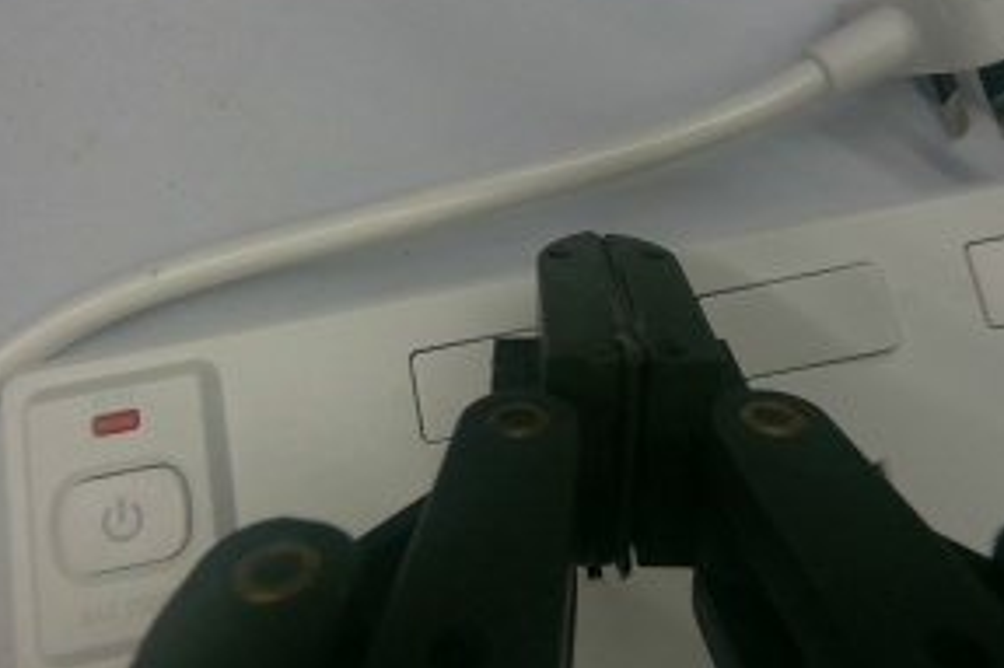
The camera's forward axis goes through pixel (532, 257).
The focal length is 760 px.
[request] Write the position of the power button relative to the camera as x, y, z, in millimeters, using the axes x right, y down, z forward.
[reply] -59, 36, 109
